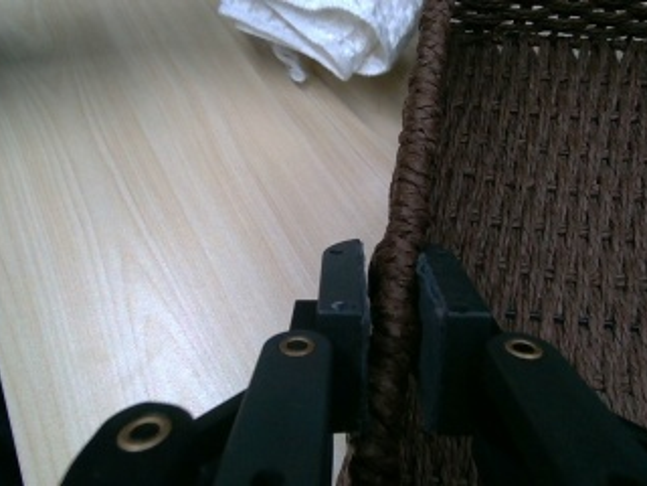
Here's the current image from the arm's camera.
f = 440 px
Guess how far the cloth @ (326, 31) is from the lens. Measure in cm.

approx. 24.8 centimetres

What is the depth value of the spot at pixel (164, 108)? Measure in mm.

approx. 279 millimetres

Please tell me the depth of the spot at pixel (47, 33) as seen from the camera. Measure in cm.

approx. 31.9 centimetres

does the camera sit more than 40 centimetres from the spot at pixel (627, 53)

no

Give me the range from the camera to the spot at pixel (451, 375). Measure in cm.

approx. 7.4 centimetres

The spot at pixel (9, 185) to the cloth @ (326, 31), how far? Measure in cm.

approx. 20.0 centimetres

